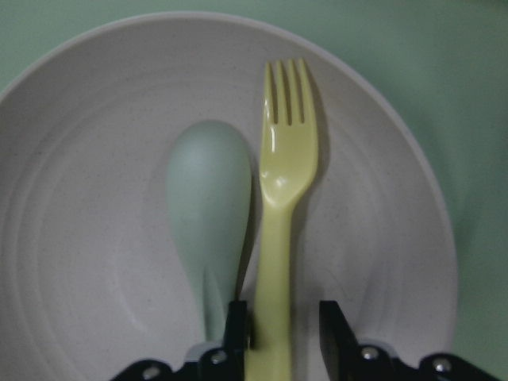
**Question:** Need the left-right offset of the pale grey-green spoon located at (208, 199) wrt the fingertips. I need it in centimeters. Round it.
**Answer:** left by 3

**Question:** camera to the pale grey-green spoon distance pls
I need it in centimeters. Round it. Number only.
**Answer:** 15

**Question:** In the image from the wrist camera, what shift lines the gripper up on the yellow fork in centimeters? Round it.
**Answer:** left by 0 and up by 7

